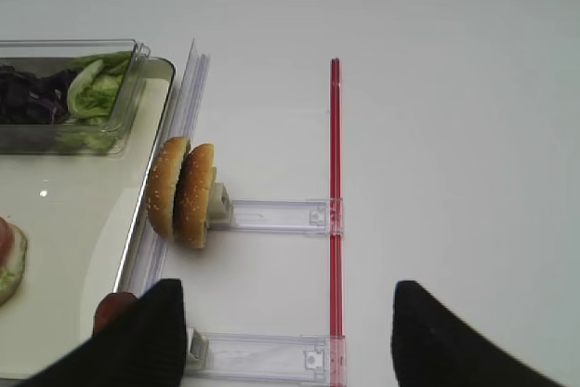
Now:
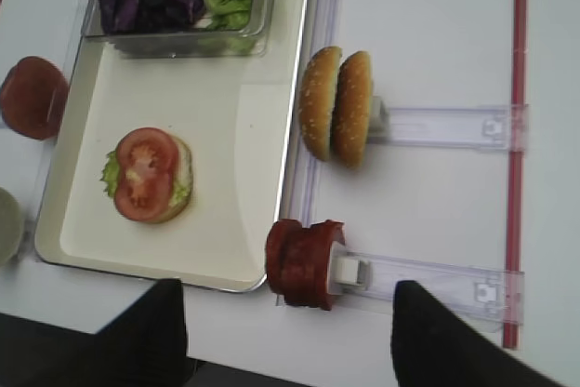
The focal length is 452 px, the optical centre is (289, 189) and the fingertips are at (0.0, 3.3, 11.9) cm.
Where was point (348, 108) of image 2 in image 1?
[191, 183]
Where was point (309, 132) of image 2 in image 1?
[154, 203]
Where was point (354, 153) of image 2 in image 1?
[196, 223]
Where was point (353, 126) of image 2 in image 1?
[195, 199]
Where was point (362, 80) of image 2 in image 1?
[205, 161]
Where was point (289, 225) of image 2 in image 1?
[123, 298]
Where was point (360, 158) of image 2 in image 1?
[201, 230]
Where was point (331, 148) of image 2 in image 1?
[174, 220]
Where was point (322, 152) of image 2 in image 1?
[165, 223]
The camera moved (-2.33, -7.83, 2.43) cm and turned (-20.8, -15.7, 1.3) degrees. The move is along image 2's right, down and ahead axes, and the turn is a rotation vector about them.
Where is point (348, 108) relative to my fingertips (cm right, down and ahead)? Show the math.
In image 1: (191, 183)
Lens distortion: small
Corrected for the turn = (191, 183) rotated by (20.8, 15.7, -1.3) degrees = (313, 12)
Shift in y = 12 − 108 = -96 px
Pixels from centre = 12 − 189 = -177 px
Depth = (focal length × move down − pixels from centre × move ahead) ÷ shift = (452 × (-7.83) − (-177) × 2.43) ÷ (-96) = (-3539.16 − (-430.11)) ÷ (-96) = -3109.05 ÷ (-96) = 32.4 cm
Right of the camera = (x − centre x) × depth ÷ focal length = (348 − 289) × 32.4 ÷ 452 = 4.2 cm
Down from the camera = (y − centre y) × depth ÷ focal length = (108 − 189) × 32.4 ÷ 452 = -5.8 cm
From the fingertips = (right, down, depth) − fingertips = (4.2, -5.8, 32.4) − (0.0, 3.3, 11.9) = (4.2, -9.1, 20.5) cm
Between the fingers? no
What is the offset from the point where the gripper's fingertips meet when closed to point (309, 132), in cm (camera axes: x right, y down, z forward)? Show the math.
In image 1: (154, 203)
Lens distortion: small
Corrected for the turn = (154, 203) rotated by (20.8, 15.7, -1.3) degrees = (278, 37)
Shift in y = 37 − 132 = -95 px
Pixels from centre = 37 − 189 = -152 px
Depth = (focal length × move down − pixels from centre × move ahead) ÷ shift = (452 × (-7.83) − (-152) × 2.43) ÷ (-95) = (-3539.16 − (-369.36)) ÷ (-95) = -3169.8 ÷ (-95) = 33.4 cm
Right of the camera = (x − centre x) × depth ÷ focal length = (309 − 289) × 33.4 ÷ 452 = 1.5 cm
Down from the camera = (y − centre y) × depth ÷ focal length = (132 − 189) × 33.4 ÷ 452 = -4.2 cm
From the fingertips = (right, down, depth) − fingertips = (1.5, -4.2, 33.4) − (0.0, 3.3, 11.9) = (1.5, -7.5, 21.5) cm
Between the fingers? no
